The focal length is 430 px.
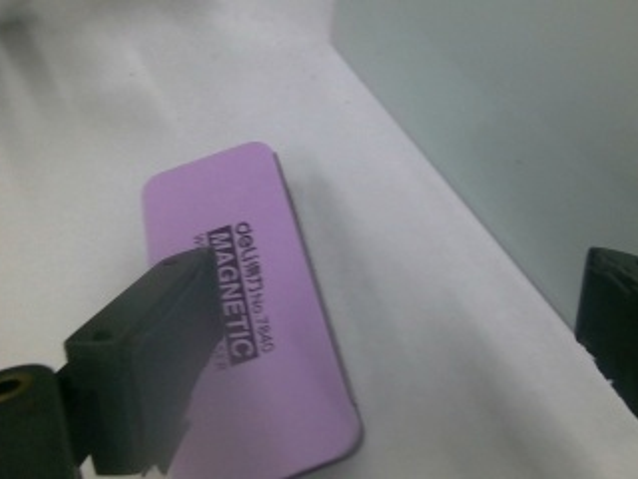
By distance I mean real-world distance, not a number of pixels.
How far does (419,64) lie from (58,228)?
168 mm

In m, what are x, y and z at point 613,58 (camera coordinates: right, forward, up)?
(0.074, 0.102, 0.046)

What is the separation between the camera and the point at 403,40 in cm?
17.2

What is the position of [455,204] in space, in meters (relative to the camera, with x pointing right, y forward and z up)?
(0.054, 0.166, 0.014)

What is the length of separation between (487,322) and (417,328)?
0.078 ft

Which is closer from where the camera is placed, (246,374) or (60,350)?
(246,374)

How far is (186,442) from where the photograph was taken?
118 millimetres

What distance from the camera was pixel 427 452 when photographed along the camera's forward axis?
129 millimetres

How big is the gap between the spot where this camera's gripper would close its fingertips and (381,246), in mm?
53

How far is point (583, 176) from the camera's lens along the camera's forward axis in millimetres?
118

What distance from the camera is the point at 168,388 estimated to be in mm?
75

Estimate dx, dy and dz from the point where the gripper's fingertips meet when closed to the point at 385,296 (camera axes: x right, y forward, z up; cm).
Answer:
(0.5, 4.3, -1.4)

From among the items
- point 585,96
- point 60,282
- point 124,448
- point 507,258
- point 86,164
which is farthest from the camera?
point 86,164

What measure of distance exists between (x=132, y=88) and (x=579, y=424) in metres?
0.246

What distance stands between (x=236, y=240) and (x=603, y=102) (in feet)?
0.375

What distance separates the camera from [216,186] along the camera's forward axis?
0.156 meters

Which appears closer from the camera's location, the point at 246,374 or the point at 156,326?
the point at 156,326

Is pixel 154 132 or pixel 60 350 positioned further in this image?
pixel 154 132

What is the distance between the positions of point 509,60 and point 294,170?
0.312ft

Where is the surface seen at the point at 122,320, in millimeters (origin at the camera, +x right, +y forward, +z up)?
(-30, 70, -13)

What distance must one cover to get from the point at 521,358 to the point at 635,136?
0.074 metres

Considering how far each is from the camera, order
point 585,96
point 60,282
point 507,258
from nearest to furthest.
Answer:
point 585,96
point 507,258
point 60,282

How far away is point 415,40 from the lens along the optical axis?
0.166 m

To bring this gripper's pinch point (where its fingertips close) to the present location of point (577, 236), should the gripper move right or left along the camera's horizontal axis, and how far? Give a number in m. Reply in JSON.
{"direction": "right", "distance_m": 0.059}

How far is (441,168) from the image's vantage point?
0.172 m

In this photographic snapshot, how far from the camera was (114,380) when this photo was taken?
64 mm

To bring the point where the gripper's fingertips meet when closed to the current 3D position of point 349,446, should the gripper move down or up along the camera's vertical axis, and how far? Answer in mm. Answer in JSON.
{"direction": "down", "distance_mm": 46}
